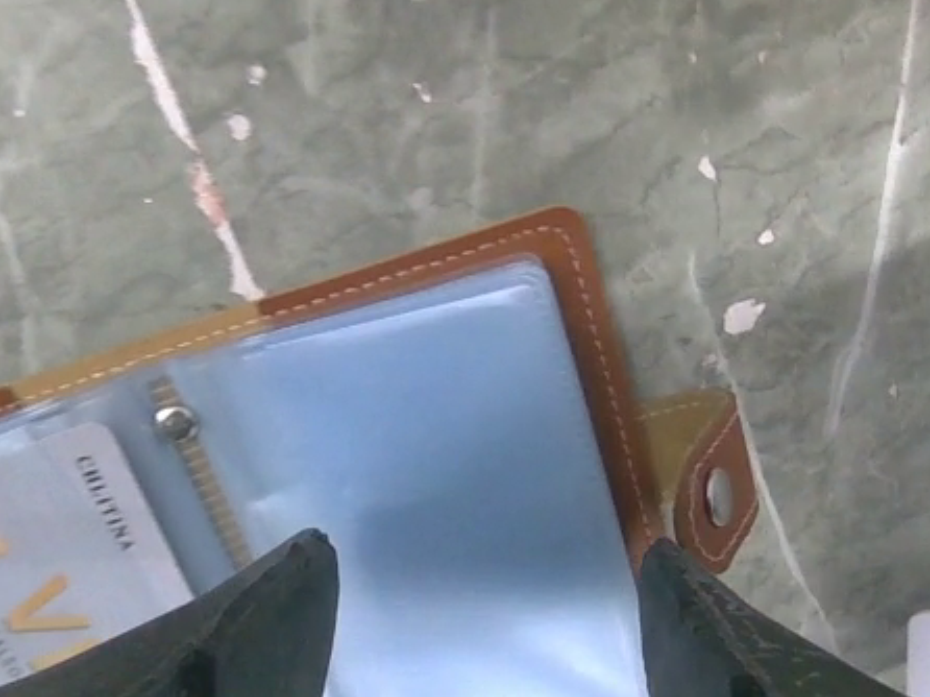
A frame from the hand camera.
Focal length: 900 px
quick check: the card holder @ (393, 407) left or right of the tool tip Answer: left
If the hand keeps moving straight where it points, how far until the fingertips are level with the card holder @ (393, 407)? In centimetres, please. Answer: 2.2 centimetres
